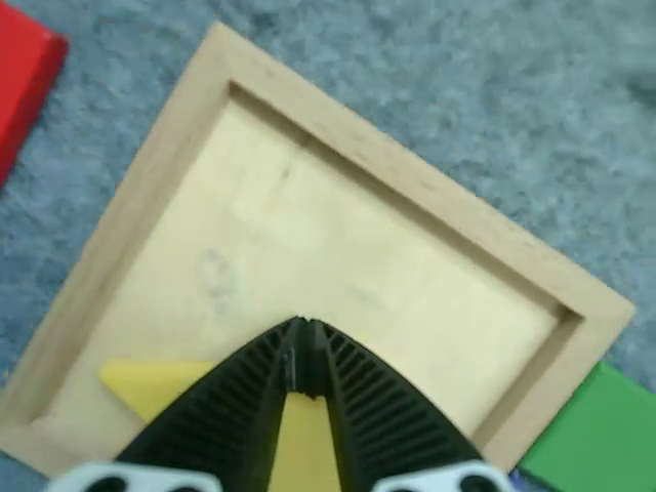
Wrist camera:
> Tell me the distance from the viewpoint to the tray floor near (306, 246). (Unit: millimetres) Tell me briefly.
Around 134 millimetres.
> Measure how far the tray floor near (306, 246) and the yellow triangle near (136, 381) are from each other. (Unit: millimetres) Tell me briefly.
Around 63 millimetres.
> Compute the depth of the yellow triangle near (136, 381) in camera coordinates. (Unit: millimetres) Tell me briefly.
Somewhere near 135 millimetres.
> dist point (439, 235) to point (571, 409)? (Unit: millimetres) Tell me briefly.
Roughly 63 millimetres.
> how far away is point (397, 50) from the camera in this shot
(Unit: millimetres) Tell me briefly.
126 millimetres, roughly.
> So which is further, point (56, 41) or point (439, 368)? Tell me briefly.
Point (439, 368) is the more distant one.
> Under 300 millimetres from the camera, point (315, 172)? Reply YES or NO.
YES.
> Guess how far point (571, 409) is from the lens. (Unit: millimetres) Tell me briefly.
Roughly 134 millimetres from the viewpoint.
